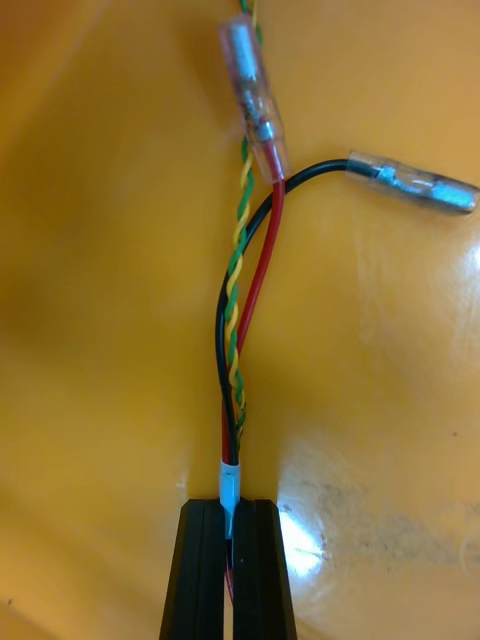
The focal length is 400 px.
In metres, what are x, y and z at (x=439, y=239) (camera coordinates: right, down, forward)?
(0.038, -0.015, 0.072)

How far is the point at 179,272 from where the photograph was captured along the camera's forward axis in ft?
0.257

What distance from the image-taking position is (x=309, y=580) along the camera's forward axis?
0.350 ft

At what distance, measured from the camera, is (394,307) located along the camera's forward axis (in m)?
0.077

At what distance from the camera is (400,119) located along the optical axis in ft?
0.215

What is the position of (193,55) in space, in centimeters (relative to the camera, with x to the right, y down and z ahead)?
(-0.6, -4.4, 6.5)

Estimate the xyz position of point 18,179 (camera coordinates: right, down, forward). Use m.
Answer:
(-0.040, -0.027, 0.074)

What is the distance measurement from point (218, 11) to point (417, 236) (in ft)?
0.166

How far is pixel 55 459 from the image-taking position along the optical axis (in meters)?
0.099

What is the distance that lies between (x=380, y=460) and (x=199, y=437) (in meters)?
0.042

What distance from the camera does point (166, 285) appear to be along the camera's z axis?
0.079 metres

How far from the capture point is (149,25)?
6.4cm

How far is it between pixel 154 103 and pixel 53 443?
0.262 feet

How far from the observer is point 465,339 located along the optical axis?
7.9 cm

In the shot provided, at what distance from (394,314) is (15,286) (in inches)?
3.07

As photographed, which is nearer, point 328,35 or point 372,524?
point 328,35

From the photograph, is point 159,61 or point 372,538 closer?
point 159,61

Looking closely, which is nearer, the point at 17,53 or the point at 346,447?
the point at 17,53

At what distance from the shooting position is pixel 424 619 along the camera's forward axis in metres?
0.109

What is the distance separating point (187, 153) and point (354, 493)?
0.277 feet

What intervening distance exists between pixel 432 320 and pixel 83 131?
75mm
